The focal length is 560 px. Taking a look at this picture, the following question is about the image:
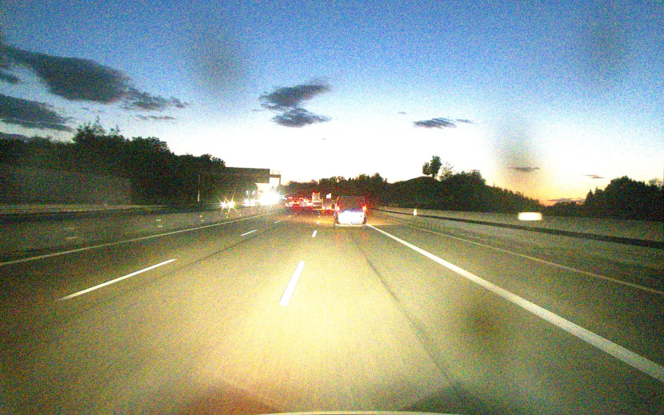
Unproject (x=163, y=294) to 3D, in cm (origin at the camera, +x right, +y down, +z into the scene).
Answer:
(-299, 147, 960)

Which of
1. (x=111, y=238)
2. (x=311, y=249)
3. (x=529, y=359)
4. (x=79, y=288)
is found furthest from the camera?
(x=111, y=238)

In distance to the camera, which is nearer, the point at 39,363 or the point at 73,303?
the point at 39,363

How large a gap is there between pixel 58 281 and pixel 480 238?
17.9 m

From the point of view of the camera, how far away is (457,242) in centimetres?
2316

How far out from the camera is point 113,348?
5.99 meters

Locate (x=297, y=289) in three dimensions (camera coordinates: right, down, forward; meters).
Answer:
(-0.74, 1.50, 10.31)

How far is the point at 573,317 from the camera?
7887mm

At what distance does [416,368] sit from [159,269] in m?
9.33

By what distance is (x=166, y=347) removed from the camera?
6.08 m

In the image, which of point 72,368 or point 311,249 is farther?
point 311,249

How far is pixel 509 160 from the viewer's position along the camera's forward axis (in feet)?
63.5

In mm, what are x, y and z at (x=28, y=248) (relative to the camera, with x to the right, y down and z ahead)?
(-9265, 1263, 16752)

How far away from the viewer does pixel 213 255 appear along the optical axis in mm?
17014

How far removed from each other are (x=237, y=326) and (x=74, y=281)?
554cm

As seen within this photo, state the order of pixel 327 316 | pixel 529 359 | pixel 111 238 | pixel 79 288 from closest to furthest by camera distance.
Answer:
1. pixel 529 359
2. pixel 327 316
3. pixel 79 288
4. pixel 111 238

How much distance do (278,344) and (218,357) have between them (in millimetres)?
761

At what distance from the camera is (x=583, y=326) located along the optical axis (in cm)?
721

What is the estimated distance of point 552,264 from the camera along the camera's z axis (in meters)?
14.7

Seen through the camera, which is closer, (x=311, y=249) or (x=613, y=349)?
(x=613, y=349)

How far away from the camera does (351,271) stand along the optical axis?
1314cm

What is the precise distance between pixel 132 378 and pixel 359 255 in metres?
12.7

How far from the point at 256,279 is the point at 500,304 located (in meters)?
5.09
